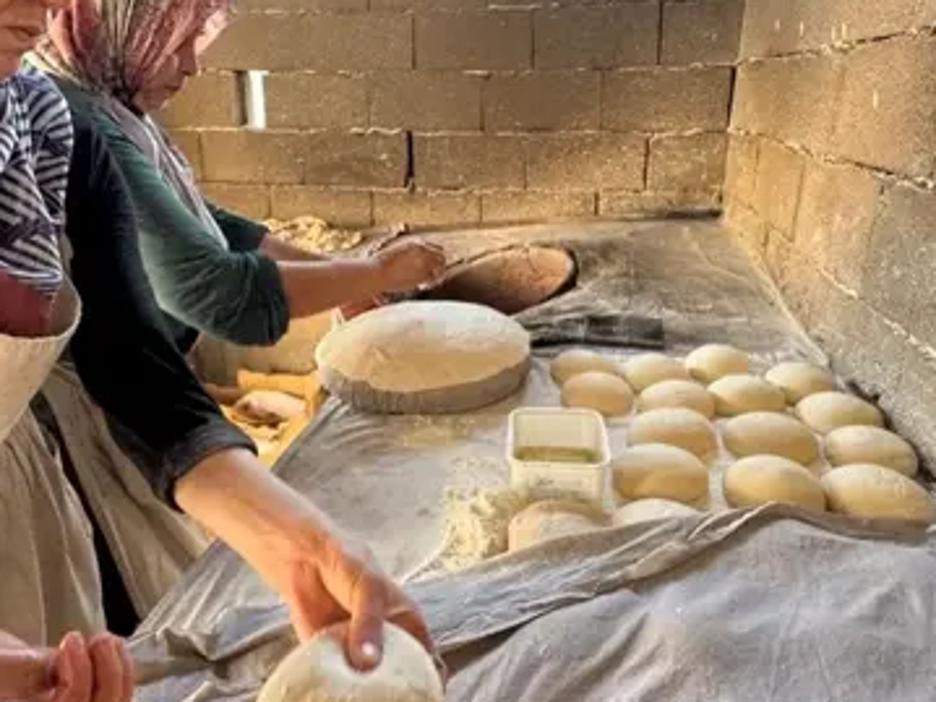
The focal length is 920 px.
Operator: How far does the camera sit from the white plastic container?
(A) 61.8 centimeters
(B) 31.4 centimeters
(C) 121.7 centimeters
Robot: C
Operator: In terms of distance to the camera, which is greater: pixel 413,390 or pixel 684,695?
(A) pixel 413,390
(B) pixel 684,695
Robot: A
Operator: Depth comparison between pixel 160,562 and pixel 887,653: which is farther?
(A) pixel 160,562
(B) pixel 887,653
Robot: A
